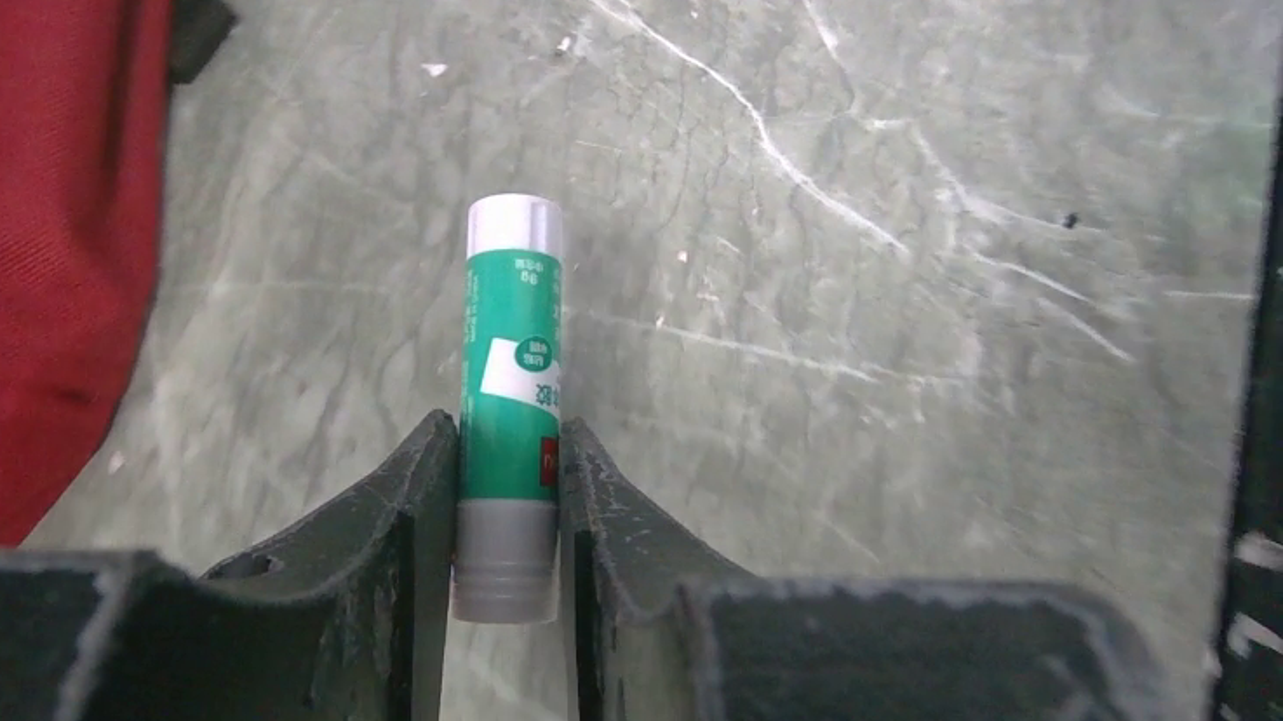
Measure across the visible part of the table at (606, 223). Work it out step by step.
Physical span ≈ 27.6 cm
Edge pixels: (170, 151), (1247, 331)
Span in pixels = √((1247 − 170)² + (331 − 151)²) = 1092 px
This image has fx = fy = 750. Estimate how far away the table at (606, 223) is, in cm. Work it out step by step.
Distance from the camera = focal length × physical span / span in pixels = 750 × 27.6 / 1092 = 19.0 cm
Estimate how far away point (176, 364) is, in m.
0.194
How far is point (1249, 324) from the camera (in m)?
0.171
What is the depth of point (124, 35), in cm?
19.5
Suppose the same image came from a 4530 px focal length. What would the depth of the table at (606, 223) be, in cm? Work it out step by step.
Distance from the camera = focal length × physical span / span in pixels = 4530 × 27.6 / 1092 = 114.5 cm
